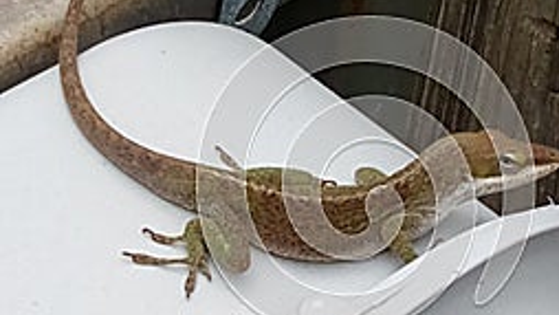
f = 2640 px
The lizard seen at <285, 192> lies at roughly 18.7 inches from the camera.
